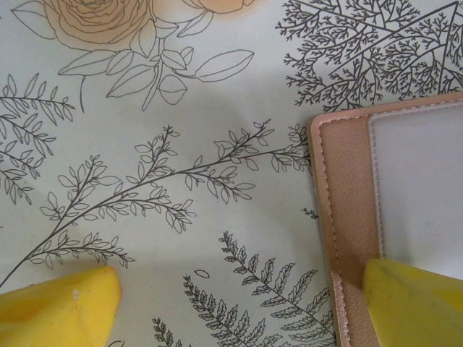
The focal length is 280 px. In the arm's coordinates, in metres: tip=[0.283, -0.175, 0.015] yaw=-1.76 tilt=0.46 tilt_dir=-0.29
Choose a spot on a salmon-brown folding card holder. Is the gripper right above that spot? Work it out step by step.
Salmon-brown folding card holder: pixel (388, 163)
Where the gripper would land: (239, 274)
Error right in the image ≈ 0.052 m
Error up in the image ≈ 0.037 m
Image right, in the arm's axes = (cos(yaw), sin(yaw)) = (cos(-1.76), sin(-1.76)) = (-0.188, -0.982)
Image up, in the arm's axes = (-sin(yaw), cos(yaw)) = (0.982, -0.188)
Move = error right × image right + error up × image up = 0.052 × (-0.188, -0.982) + 0.037 × (0.982, -0.188) = (0.027, -0.058) m
Target = tip + move = (0.283, -0.175) + (0.027, -0.058) = (0.310, -0.233) m
Length of the move = √(0.027² + (-0.058)²) = 0.064 m
Lined up (within 0.02 m)? 0.064 ≥ 0.02, so no
